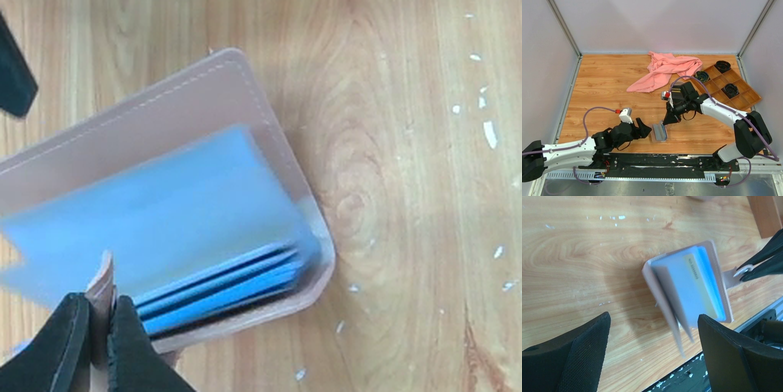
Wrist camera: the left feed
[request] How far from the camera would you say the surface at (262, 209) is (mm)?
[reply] 174mm, roughly.
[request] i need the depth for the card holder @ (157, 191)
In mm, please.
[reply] Looks like 177mm.
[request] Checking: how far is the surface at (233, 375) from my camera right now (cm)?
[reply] 23.8cm from the camera.
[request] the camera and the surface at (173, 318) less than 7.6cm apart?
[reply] nope
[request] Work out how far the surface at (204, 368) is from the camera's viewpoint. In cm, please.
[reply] Roughly 24.1cm from the viewpoint.
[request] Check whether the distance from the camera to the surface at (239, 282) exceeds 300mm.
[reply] nope
